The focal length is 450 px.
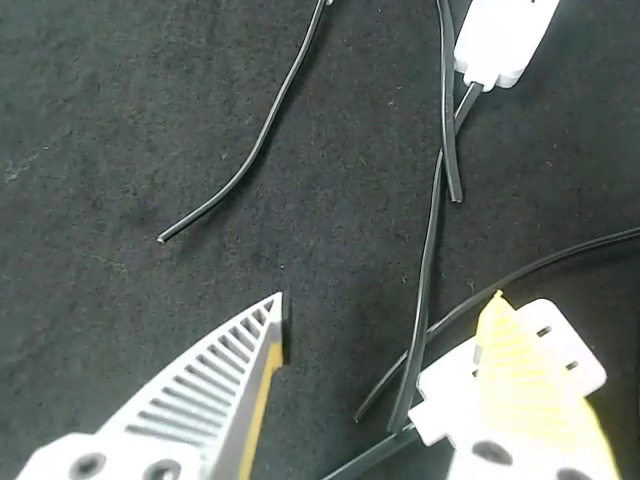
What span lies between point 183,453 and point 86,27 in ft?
0.682

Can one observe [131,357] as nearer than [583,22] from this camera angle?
Yes

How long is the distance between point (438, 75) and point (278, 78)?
0.221ft

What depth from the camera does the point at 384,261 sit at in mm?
169

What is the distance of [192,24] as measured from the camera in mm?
208

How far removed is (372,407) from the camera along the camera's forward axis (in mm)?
154

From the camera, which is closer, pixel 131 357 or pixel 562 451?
pixel 562 451

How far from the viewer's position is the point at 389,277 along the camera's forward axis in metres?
0.167

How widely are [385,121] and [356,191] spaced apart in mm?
33

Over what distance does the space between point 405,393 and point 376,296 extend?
0.034m

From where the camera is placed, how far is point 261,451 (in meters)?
0.153

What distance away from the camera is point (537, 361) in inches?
4.00

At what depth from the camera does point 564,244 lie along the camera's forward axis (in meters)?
0.167

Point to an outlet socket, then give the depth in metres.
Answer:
(570, 345), 0.148 metres

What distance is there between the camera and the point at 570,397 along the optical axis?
89 millimetres

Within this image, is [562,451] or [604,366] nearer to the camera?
[562,451]

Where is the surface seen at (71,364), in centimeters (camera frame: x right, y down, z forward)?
(-8.6, 4.7, 16.5)

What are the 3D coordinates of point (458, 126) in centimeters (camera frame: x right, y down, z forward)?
(5.9, -4.3, 18.2)
